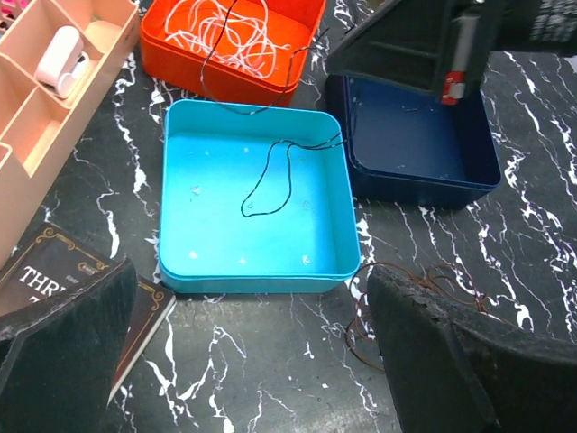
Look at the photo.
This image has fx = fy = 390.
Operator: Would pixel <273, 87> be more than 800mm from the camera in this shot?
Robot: no
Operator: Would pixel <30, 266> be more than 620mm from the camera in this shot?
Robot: no
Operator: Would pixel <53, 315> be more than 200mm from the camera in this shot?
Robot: no
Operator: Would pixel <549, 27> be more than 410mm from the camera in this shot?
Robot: no
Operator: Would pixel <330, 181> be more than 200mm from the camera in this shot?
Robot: yes
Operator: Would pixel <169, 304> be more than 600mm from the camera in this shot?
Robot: no
